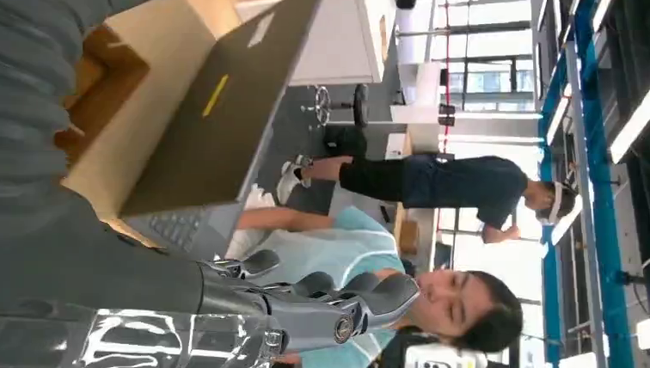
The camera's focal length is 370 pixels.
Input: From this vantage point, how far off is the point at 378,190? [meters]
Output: 2.360 meters
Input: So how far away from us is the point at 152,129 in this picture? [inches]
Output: 20.5 inches
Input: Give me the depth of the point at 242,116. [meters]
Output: 0.416 meters
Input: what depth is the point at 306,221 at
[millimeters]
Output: 1042 millimeters
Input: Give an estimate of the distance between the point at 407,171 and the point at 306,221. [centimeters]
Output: 133.4 centimeters
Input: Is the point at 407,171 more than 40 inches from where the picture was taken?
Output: yes
